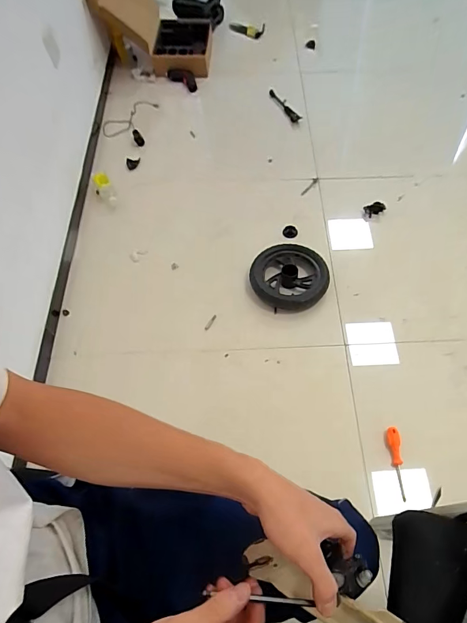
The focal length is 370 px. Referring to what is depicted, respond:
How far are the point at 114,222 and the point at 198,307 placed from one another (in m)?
0.522

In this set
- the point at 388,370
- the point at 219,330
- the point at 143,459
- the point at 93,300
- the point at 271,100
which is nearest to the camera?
the point at 143,459

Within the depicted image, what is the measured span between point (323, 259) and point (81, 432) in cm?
112.0

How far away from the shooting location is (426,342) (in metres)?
1.165

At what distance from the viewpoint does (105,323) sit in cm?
132.3

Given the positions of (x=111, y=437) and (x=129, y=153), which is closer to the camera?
(x=111, y=437)

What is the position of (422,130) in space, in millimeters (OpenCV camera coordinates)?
(773, -704, 1626)

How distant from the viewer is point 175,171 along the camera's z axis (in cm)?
174.8

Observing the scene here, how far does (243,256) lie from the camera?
141.1 cm

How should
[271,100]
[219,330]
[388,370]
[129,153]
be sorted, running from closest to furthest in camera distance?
[388,370]
[219,330]
[129,153]
[271,100]

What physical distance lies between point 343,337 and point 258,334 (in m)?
0.277

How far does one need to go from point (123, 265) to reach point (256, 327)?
0.536 m

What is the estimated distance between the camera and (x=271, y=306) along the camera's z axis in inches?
49.52

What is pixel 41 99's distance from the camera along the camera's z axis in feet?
4.811

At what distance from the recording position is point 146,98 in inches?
81.49

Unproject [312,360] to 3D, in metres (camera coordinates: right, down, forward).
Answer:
(0.247, 0.162, 1.139)

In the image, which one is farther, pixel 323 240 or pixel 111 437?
pixel 323 240

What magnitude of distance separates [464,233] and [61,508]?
1.583m

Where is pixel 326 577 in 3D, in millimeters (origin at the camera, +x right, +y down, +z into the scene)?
(74, 215, 256)

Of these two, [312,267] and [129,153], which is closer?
[312,267]

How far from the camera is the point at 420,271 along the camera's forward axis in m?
1.354

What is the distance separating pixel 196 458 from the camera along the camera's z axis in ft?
1.047

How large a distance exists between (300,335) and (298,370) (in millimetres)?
128
